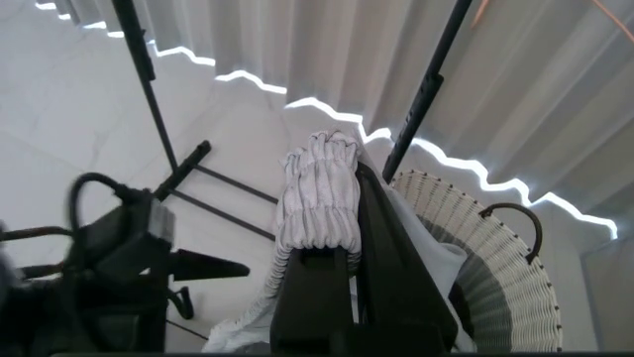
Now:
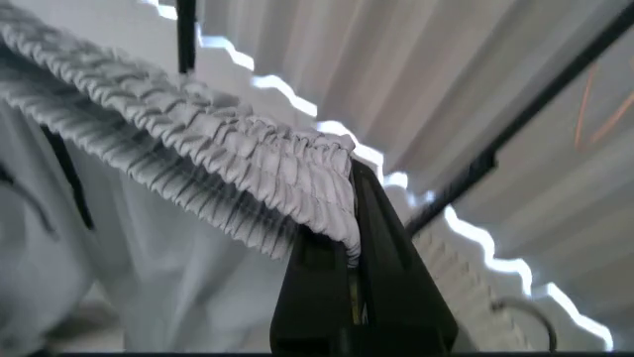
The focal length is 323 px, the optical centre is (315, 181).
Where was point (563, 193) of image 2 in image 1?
[533, 101]
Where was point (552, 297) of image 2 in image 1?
[550, 201]
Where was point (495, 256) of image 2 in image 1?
[489, 181]
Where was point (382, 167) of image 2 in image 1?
[362, 124]
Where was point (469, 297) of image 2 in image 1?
[462, 215]
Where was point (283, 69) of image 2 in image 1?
[244, 61]
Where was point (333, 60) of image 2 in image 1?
[287, 39]
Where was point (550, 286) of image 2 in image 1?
[548, 194]
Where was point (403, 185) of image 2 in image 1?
[386, 136]
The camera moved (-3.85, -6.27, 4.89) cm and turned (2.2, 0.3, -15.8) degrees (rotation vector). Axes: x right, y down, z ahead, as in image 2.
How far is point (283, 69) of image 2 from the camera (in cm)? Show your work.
In image 1: (244, 61)
Lens distortion: small
Without the rotation = (244, 61) rotated by (-2.2, -0.3, 15.8) degrees = (276, 60)
Shift in y = 60 - 69 = -9 px, too small to triangulate
Depth by eye ≈ 157.8 cm
